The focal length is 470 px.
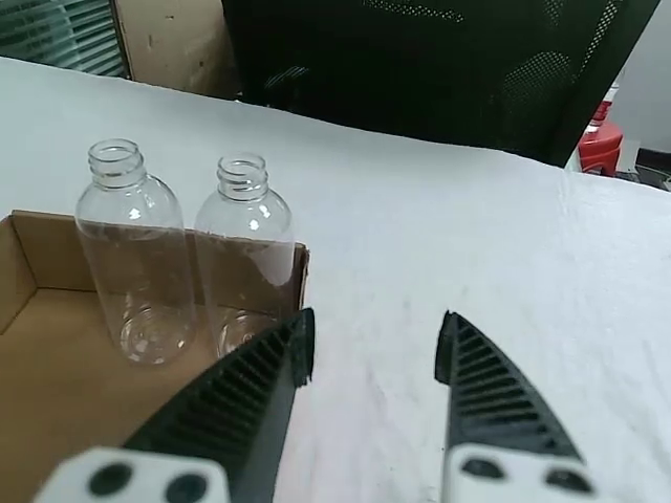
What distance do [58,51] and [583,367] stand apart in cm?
101.3

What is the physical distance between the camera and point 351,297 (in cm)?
28.6

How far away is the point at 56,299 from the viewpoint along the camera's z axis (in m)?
0.26

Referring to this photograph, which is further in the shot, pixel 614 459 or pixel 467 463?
pixel 614 459

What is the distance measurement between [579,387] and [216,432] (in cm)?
22.4

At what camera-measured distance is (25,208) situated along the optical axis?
1.061ft

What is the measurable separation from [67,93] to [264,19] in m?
0.23

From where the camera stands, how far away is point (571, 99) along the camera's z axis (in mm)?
497

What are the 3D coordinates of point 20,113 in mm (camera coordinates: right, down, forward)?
(-290, -123, 421)

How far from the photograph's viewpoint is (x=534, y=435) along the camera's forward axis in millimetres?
83

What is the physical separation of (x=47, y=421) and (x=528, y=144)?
0.53 metres

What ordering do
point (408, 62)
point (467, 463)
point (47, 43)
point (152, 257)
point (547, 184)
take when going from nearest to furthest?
point (467, 463), point (152, 257), point (547, 184), point (408, 62), point (47, 43)

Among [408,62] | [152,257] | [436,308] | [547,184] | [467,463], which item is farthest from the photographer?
[408,62]

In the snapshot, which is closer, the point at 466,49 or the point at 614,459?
the point at 614,459

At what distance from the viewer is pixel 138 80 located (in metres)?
1.09

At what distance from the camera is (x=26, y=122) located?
41.2cm

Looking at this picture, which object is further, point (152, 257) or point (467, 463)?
point (152, 257)

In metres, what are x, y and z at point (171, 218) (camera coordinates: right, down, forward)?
(-0.074, -0.014, 0.199)

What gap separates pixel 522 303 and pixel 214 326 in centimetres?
18.5

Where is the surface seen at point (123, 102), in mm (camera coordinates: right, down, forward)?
(-214, -143, 455)

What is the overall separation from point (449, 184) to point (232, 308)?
230 mm

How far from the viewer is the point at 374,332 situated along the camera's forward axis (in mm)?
267

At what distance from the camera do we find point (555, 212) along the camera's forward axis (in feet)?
1.23
